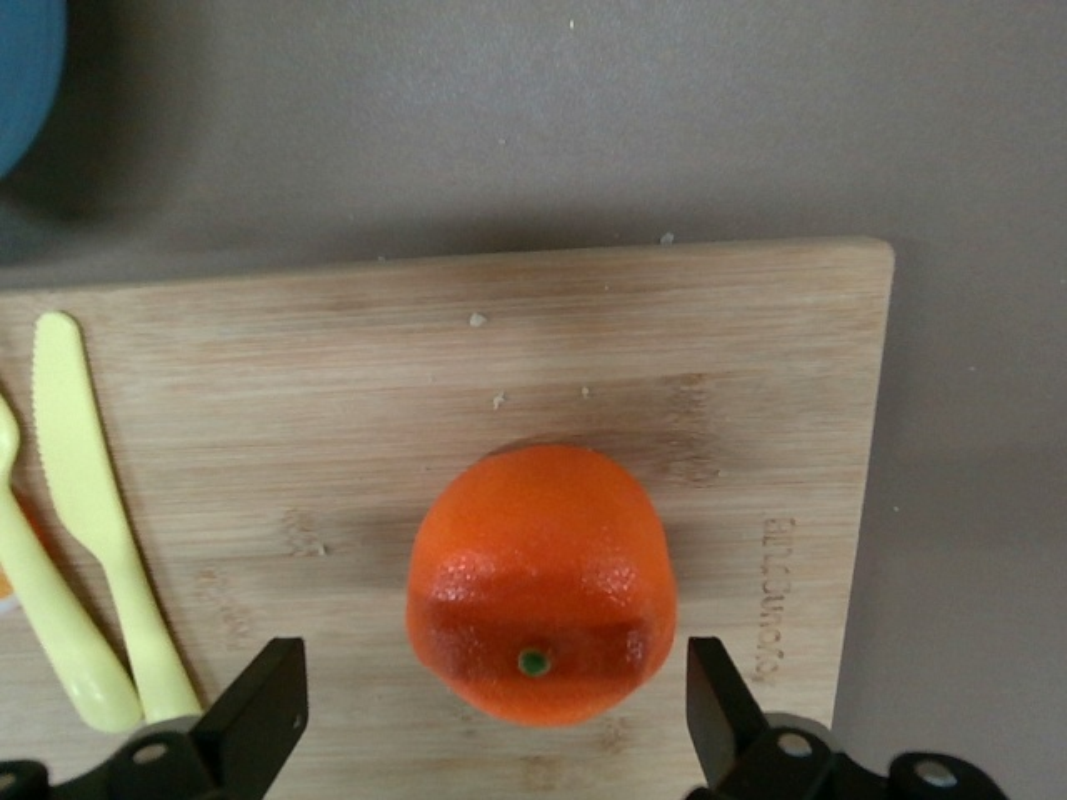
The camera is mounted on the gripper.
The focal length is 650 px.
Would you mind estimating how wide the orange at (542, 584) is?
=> 6.8 cm.
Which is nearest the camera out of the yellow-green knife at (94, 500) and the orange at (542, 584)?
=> The orange.
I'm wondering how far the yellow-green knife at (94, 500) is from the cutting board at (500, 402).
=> 13.3 cm.
